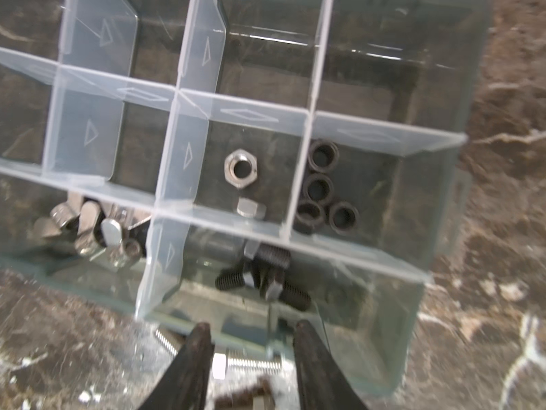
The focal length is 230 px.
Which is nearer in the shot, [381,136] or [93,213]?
[381,136]

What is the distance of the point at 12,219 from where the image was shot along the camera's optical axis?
186mm

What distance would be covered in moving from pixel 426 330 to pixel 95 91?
27.9cm

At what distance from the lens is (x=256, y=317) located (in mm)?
164

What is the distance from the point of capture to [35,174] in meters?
0.123

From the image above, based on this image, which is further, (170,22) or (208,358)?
(170,22)

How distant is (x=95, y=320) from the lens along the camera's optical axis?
0.614ft

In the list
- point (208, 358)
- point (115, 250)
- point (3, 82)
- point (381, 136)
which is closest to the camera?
point (208, 358)

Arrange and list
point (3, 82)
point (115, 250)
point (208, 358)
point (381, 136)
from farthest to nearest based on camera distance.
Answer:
1. point (3, 82)
2. point (115, 250)
3. point (381, 136)
4. point (208, 358)

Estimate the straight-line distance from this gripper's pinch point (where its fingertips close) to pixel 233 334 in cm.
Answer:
5.1

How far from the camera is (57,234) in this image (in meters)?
0.170

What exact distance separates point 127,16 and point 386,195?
0.226m

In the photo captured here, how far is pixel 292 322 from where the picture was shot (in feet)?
0.532

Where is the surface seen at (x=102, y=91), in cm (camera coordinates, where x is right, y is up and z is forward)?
(-12.0, 7.4, 14.9)

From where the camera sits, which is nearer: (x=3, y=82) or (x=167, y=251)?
(x=167, y=251)

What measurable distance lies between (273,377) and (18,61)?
0.270 meters

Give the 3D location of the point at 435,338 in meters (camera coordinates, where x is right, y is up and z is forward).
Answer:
(0.115, -0.089, 0.177)

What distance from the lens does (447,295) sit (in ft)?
0.576

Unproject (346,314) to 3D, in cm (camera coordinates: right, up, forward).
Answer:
(5.4, -7.5, 17.7)

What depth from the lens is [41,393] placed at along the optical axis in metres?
0.192

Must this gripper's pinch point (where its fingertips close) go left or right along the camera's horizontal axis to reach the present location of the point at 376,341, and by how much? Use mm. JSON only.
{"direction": "right", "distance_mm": 74}

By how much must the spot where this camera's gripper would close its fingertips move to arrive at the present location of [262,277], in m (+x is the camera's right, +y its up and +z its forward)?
(0.001, 0.002, 0.069)

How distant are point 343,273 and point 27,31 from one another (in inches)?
12.79

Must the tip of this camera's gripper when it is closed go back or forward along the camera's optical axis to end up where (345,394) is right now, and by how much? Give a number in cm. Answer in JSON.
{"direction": "back", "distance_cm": 3.3}

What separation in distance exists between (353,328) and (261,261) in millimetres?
84

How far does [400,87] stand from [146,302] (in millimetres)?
212

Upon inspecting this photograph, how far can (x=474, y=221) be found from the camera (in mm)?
173
